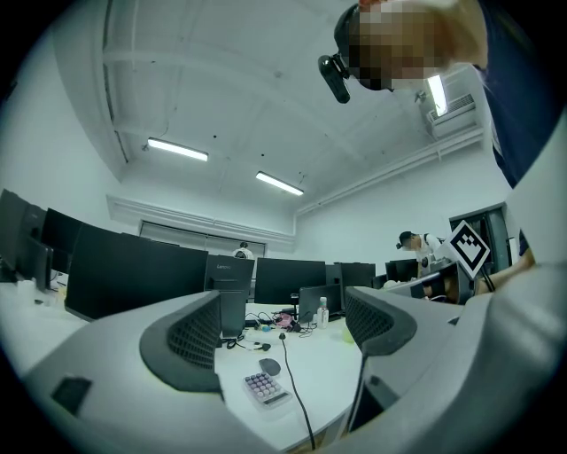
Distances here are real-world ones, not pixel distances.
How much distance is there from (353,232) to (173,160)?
472.2cm

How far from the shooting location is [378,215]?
8.062 feet

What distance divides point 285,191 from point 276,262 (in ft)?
10.728

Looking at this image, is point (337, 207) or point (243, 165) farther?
point (337, 207)

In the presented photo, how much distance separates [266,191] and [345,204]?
231.9 centimetres

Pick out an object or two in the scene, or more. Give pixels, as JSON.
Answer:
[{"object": "calculator", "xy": [267, 389]}]

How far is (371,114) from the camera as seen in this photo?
1634 millimetres

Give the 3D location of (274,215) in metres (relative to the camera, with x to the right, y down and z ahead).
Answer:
(-0.322, -0.317, 4.166)

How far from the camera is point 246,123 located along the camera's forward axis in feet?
6.776

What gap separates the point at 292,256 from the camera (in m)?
4.346

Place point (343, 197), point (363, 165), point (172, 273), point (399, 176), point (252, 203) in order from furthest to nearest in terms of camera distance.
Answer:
1. point (252, 203)
2. point (343, 197)
3. point (363, 165)
4. point (399, 176)
5. point (172, 273)

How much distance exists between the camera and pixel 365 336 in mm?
56

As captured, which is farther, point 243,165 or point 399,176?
point 243,165

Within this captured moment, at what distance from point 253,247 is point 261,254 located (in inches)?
13.04

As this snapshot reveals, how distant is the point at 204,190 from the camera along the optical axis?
3158 millimetres

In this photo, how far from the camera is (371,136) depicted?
6.640 ft

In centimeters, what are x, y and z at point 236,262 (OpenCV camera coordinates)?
(-33.2, 26.0, 87.1)

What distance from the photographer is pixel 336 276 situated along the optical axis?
128.0cm
